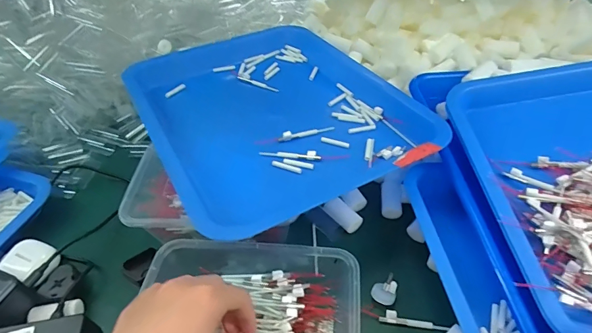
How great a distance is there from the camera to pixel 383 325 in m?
0.339

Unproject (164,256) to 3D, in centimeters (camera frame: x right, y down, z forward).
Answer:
(-11.2, 7.7, 33.2)

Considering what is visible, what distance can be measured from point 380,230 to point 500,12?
0.339 meters

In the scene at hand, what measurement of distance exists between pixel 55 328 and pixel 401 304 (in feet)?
0.941

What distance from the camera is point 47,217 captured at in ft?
1.474

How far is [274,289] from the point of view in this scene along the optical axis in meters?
0.338

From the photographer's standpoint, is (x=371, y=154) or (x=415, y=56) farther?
(x=415, y=56)

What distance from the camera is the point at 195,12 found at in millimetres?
646

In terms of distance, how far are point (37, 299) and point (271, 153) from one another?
9.99 inches

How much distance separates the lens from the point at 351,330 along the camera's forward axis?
279mm

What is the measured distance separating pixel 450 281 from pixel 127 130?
17.11 inches

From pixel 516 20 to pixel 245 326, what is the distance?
1.641ft

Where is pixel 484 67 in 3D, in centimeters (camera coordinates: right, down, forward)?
(21.8, -11.5, 45.2)

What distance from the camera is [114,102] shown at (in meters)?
0.540

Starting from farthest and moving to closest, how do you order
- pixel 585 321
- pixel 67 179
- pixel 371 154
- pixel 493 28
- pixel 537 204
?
pixel 493 28 → pixel 67 179 → pixel 371 154 → pixel 537 204 → pixel 585 321

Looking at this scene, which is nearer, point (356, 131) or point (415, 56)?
point (356, 131)

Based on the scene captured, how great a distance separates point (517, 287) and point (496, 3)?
391 millimetres

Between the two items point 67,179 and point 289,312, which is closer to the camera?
point 289,312

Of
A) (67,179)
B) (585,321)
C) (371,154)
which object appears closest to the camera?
(585,321)

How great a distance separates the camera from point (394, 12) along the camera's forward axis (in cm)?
53.6

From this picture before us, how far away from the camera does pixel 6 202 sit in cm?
44.9

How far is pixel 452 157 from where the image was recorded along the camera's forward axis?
14.85 inches

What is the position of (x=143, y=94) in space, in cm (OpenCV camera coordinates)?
(-18.4, -8.7, 47.0)
